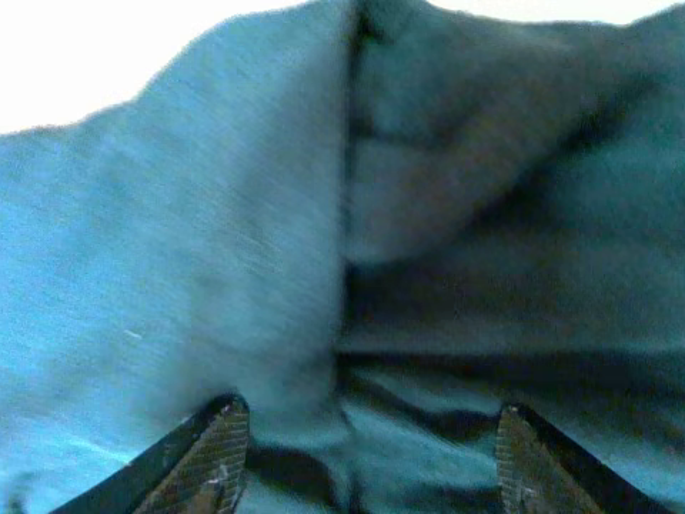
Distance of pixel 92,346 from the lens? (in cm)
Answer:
About 13.4 centimetres.
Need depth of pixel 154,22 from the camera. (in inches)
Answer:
About 4.4 inches.
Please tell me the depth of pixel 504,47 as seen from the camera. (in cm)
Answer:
About 9.1 centimetres.
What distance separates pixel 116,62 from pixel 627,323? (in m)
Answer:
About 0.134 metres.
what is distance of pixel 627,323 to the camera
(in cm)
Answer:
About 9.5 centimetres.
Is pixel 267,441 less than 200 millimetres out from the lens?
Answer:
Yes.
